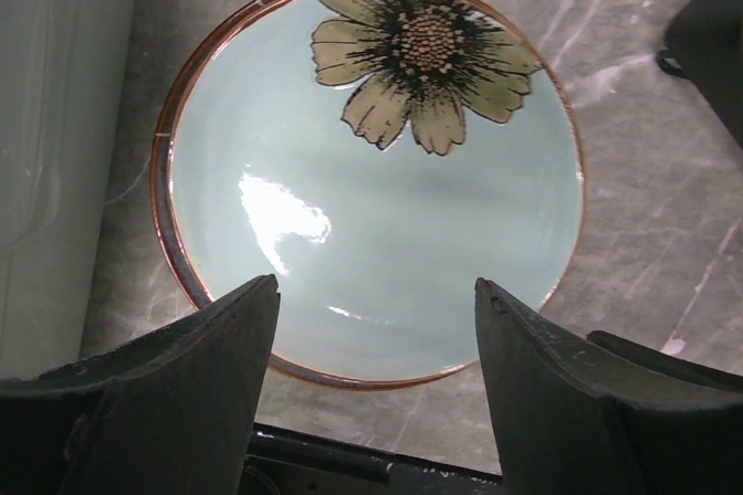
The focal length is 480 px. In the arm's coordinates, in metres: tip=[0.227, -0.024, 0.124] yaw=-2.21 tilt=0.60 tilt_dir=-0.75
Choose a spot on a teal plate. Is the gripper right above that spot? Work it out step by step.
Teal plate: at (366, 174)
Going straight down, the gripper lands at: (367, 210)
Error right in the picture ~ 0.000 m
Error up in the picture ~ 0.019 m
Picture right, in the arm's axes = (cos(yaw), sin(yaw)) = (cos(-2.21), sin(-2.21)) = (-0.597, -0.803)
Picture up, in the arm's axes = (-sin(yaw), cos(yaw)) = (0.803, -0.597)
Move = error right * picture right + error up * picture up = 0.000 * (-0.597, -0.803) + 0.019 * (0.803, -0.597) = (0.015, -0.011) m
Goal = tip + move = (0.227, -0.024) + (0.015, -0.011) = (0.242, -0.035) m
Distance to move = sqrt(0.015**2 + (-0.011)**2) = 0.019 m
Lined up (within 0.02 m)? 0.019 < 0.02, so yes
